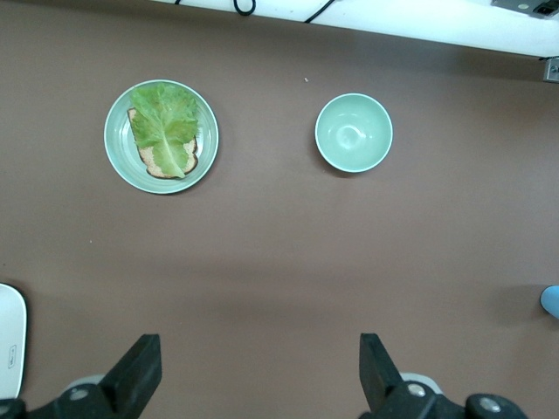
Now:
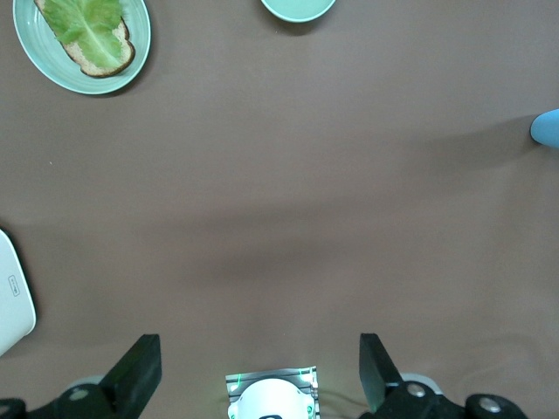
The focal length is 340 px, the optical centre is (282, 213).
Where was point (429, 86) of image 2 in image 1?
[450, 242]
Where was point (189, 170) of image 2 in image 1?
[217, 274]
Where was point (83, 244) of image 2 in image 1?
[94, 324]
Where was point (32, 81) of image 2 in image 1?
[100, 169]
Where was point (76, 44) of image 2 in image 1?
[150, 149]
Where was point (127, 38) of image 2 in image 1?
[194, 152]
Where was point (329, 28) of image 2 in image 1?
[370, 177]
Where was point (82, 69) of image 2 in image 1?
[148, 169]
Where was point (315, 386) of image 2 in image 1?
out of view
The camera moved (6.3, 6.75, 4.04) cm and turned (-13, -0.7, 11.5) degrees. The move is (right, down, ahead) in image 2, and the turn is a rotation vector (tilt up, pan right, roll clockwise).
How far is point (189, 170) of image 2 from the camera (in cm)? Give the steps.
In image 1: (217, 274)
Lens distortion: small
Without the rotation = (217, 274) rotated by (13, 0.7, -11.5) degrees = (228, 208)
Disparity in x = 228 - 189 = 39 px
Pixels from centre = 228 - 282 = -54 px
Depth = (focal length * move right - pixels from centre * move ahead) / disparity = (340 * 6.3 - (-54) * 4.04) / 39 = (2142 - (-218.16)) / 39 = 2360.16 / 39 = 60.5 cm
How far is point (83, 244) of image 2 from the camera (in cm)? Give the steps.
In image 1: (94, 324)
Lens distortion: small
Without the rotation = (94, 324) rotated by (13, 0.7, -11.5) degrees = (127, 275)
Disparity in x = 127 - 83 = 44 px
Pixels from centre = 127 - 282 = -155 px
Depth = (focal length * move right - pixels from centre * move ahead) / disparity = (340 * 6.3 - (-155) * 4.04) / 44 = (2142 - (-626.2)) / 44 = 2768.2 / 44 = 62.9 cm
